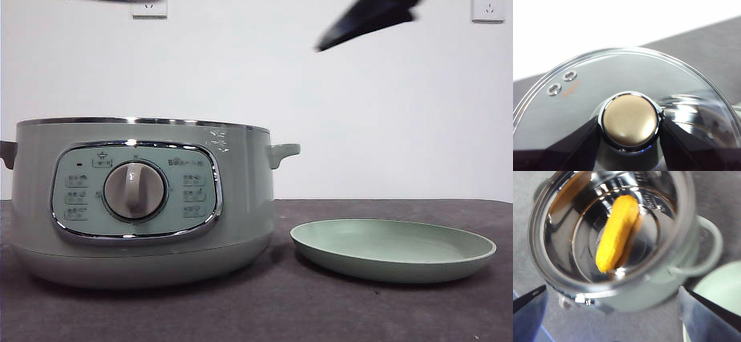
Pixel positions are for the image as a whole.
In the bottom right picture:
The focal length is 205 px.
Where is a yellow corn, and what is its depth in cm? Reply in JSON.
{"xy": [616, 233], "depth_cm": 31.1}
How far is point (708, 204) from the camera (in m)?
0.368
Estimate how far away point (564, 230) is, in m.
0.362
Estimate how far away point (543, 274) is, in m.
0.266
